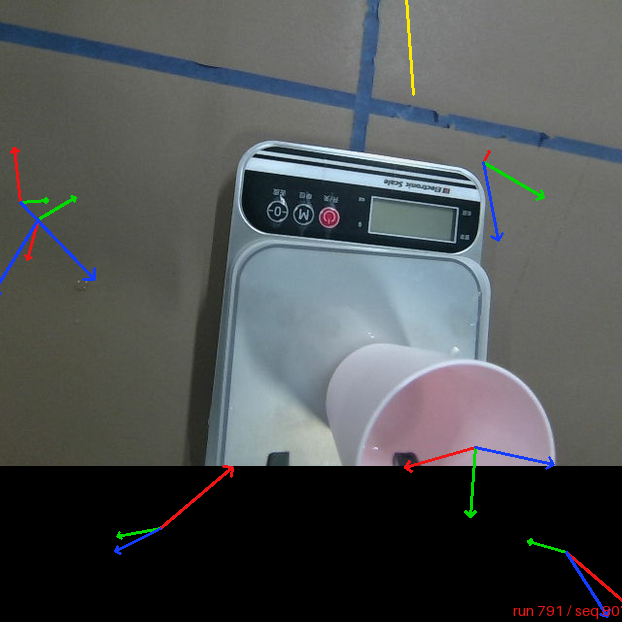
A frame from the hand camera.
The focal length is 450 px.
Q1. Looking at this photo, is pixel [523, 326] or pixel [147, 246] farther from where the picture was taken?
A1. pixel [523, 326]

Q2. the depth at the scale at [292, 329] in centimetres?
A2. 23.7

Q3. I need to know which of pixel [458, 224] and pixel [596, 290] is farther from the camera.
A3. pixel [596, 290]

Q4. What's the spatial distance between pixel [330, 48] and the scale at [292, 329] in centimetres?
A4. 17.0

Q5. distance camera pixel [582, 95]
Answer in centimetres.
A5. 31.1

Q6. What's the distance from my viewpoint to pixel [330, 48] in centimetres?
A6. 27.6

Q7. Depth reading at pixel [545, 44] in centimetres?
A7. 30.6

